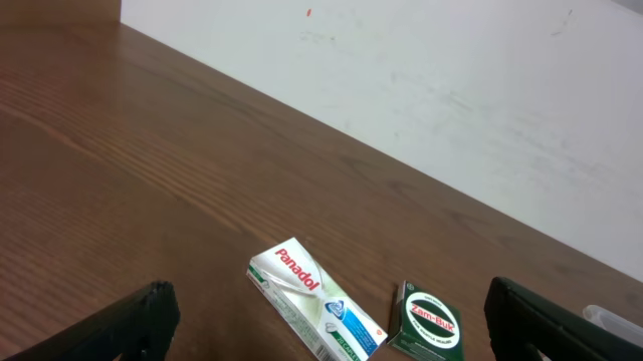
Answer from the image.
- Point to a white Panadol box, then give the depth in mm. Format: JSON
- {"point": [312, 299], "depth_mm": 261}
- Find the green Zam-Buk box. Give the pixel, then the depth in mm. Format: JSON
- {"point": [427, 323], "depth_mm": 293}
- Depth reading at the spot at pixel x=125, y=173 (mm)? Format: JSON
- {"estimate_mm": 334}
